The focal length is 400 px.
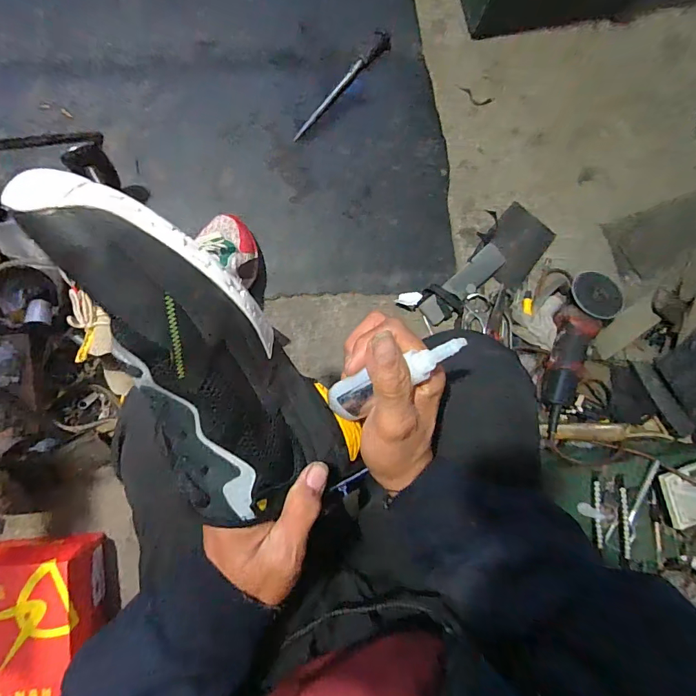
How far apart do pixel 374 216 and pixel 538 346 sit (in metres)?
0.389

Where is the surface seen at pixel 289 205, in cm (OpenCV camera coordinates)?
(-10.8, -26.1, 74.4)

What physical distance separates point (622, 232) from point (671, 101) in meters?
0.269

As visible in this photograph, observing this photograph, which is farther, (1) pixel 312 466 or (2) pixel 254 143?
(2) pixel 254 143

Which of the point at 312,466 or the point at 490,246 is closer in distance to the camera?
the point at 312,466

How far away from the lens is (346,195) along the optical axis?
2.438 ft

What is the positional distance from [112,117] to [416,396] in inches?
29.65

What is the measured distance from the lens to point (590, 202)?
2.773 feet

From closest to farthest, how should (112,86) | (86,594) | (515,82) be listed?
(86,594) < (112,86) < (515,82)

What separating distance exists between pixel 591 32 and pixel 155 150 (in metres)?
0.821

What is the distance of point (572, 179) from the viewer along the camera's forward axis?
0.849m

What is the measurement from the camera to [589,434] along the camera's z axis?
2.132ft

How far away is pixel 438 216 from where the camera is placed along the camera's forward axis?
79.5cm

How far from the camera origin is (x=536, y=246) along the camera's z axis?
79.8cm

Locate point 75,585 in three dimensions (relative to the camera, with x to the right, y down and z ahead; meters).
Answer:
(-0.388, 0.339, 0.567)

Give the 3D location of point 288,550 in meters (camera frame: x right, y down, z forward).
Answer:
(-0.038, 0.130, 0.257)

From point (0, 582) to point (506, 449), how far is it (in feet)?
2.219

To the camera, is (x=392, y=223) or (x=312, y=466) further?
(x=392, y=223)

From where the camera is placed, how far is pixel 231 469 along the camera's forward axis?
239 mm

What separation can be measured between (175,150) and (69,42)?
0.235 m

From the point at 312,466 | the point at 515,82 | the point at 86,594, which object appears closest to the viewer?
the point at 312,466

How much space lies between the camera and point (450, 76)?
772 millimetres

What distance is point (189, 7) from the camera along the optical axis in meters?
0.696
